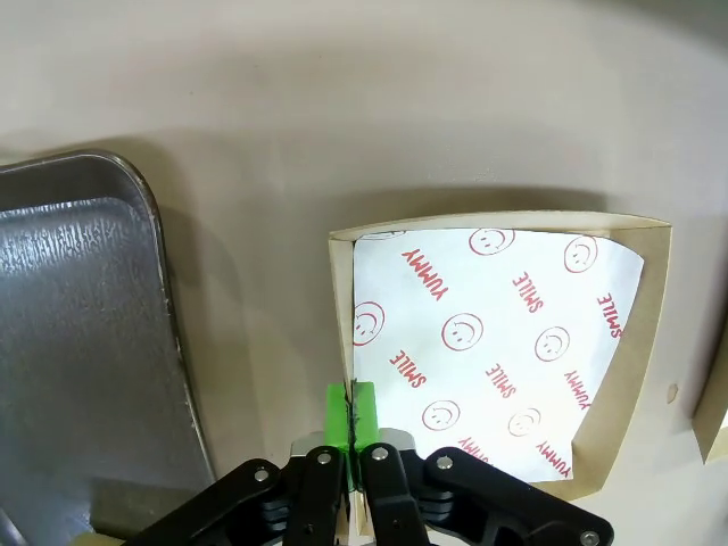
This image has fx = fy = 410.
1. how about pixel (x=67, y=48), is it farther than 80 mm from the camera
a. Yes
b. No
a
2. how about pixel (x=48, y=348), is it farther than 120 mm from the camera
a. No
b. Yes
b
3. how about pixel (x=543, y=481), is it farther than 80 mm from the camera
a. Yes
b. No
a
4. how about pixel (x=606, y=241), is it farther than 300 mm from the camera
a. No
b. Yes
a
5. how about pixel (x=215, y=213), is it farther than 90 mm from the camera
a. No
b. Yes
b
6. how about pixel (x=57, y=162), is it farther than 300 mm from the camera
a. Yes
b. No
b
